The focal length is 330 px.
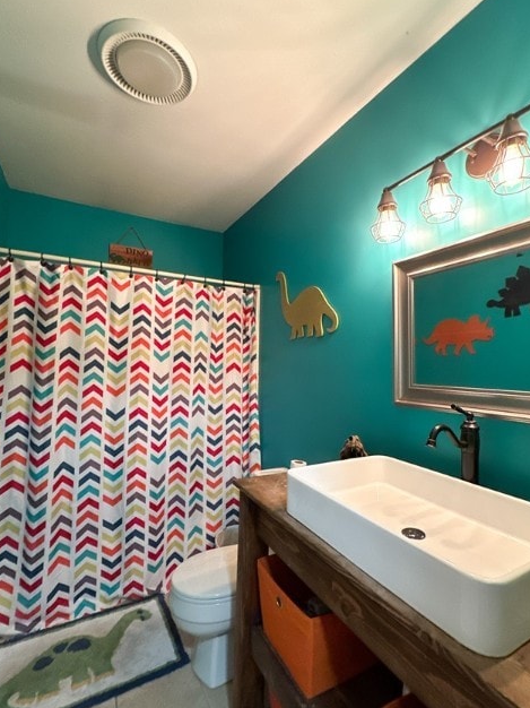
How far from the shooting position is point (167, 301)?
2000 millimetres

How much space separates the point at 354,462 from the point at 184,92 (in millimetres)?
1581

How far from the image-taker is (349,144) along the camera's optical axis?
1501 millimetres

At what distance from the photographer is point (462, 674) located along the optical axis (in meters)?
0.48

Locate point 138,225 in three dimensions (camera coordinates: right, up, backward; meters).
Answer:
(-0.98, 1.01, -2.65)

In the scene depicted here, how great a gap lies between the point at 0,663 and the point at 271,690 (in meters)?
1.31

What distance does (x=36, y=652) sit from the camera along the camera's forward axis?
1.59 metres

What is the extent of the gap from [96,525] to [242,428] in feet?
3.07

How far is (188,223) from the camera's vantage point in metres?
2.75

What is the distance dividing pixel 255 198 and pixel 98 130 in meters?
0.99

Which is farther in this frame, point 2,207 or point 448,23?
point 2,207

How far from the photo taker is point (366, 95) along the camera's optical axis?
1.37 meters

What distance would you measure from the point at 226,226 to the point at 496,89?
7.00 ft

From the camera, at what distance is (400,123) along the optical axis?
1.25 metres

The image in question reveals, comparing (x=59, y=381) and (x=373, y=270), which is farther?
(x=59, y=381)

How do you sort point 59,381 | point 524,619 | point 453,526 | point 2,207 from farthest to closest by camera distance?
point 2,207 → point 59,381 → point 453,526 → point 524,619

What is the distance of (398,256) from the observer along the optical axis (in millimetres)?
1256

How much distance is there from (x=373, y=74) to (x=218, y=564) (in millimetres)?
2158

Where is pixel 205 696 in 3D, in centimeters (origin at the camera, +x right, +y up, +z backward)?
(-23, -135, -137)

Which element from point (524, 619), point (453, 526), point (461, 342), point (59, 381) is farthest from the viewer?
point (59, 381)

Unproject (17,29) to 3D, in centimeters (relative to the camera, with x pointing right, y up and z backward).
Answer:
(-84, 111, -116)

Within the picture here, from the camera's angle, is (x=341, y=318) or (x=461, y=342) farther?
(x=341, y=318)

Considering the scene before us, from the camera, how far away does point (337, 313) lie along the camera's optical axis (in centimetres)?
156
